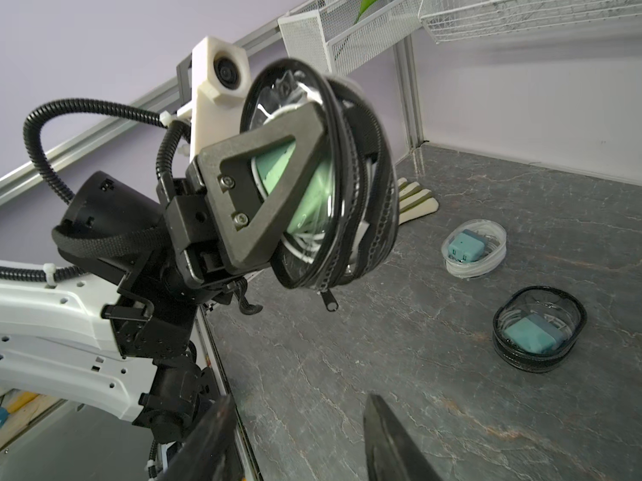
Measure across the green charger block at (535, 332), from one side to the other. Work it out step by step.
Real span ≈ 4.6 cm
Edges: (523, 349), (545, 320)
Span in pixels = √((545 − 523)² + (349 − 320)²) = 36 px
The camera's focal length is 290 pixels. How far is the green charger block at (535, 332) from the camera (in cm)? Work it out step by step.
Distance = focal length × real span ÷ span in pixels = 290 × 4.6 ÷ 36 = 37.1 cm
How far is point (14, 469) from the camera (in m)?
0.561
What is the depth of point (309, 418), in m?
0.417
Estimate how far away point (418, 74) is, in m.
0.718
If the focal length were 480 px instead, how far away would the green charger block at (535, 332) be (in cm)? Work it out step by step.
Distance = focal length × real span ÷ span in pixels = 480 × 4.6 ÷ 36 = 61.3 cm
